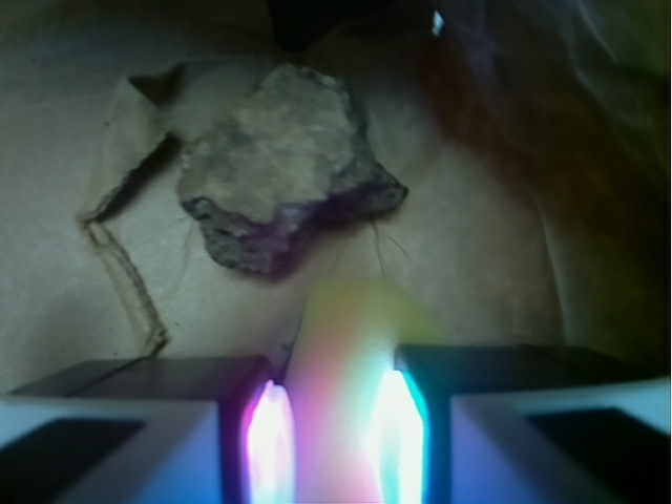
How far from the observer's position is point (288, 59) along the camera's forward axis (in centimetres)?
7.7

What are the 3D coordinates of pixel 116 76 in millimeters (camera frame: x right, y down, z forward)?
(-44, -39, 71)

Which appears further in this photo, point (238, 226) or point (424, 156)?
point (424, 156)

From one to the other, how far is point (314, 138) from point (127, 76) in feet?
0.165

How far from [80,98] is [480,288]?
3.71 inches

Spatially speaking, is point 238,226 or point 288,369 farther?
point 288,369

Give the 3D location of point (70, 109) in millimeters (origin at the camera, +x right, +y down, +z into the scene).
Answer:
(-52, -31, 68)

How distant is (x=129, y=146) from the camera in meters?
0.061

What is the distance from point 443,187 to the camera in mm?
74

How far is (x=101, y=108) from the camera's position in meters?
0.070

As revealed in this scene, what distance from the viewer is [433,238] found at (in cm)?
7.5

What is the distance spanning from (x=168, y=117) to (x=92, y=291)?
38 millimetres

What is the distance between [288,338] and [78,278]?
0.141 feet

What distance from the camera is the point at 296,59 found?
77 mm

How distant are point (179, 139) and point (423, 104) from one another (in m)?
0.051

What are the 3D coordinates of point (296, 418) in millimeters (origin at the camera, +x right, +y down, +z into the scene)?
(-5, 33, 71)

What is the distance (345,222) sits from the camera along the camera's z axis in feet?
0.249

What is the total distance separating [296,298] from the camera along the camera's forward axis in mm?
74

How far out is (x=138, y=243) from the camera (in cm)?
6.8
